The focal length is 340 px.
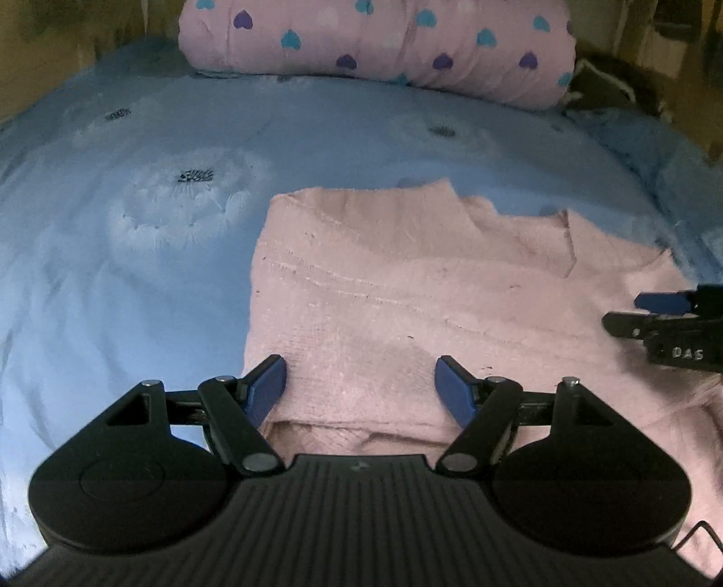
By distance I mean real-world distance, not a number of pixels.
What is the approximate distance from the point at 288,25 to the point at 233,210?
478mm

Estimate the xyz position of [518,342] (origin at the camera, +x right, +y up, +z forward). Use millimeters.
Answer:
(90, -34, 179)

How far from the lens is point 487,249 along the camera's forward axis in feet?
0.854

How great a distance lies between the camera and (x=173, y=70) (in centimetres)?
67.2

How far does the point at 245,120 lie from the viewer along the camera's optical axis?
426mm

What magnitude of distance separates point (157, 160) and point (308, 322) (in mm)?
324

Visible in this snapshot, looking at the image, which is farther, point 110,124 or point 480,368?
point 110,124

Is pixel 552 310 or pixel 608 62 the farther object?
pixel 608 62

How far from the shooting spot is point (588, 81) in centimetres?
73.4

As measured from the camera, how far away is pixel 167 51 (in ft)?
2.771

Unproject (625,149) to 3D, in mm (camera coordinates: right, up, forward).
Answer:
(599, 305, 548)

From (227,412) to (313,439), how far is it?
65mm

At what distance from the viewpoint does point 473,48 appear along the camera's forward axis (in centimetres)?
51.0

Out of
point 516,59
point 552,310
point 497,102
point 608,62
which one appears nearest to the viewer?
point 552,310

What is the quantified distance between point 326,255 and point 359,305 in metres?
0.054

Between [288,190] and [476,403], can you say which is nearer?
[476,403]

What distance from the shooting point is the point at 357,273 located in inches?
8.51

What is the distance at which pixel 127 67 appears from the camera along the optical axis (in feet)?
2.329

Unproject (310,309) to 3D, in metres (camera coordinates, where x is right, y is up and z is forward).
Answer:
(-0.027, -0.013, 0.174)

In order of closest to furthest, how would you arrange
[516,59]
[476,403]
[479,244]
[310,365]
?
[476,403] < [310,365] < [479,244] < [516,59]

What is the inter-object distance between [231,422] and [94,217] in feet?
1.030

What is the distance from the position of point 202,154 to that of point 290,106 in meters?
0.196

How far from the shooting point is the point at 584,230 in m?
0.298
